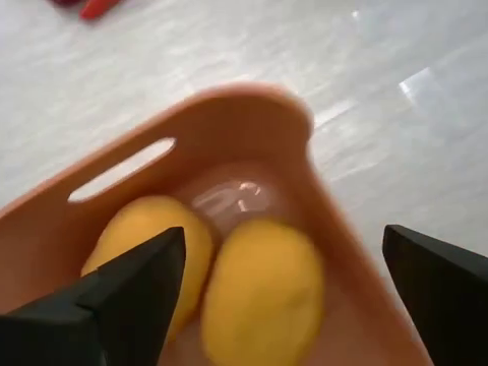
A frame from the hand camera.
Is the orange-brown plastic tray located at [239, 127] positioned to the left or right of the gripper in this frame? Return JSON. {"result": "left"}
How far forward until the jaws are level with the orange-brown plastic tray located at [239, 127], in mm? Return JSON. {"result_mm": 43}
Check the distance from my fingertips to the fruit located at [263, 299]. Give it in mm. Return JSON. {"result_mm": 36}
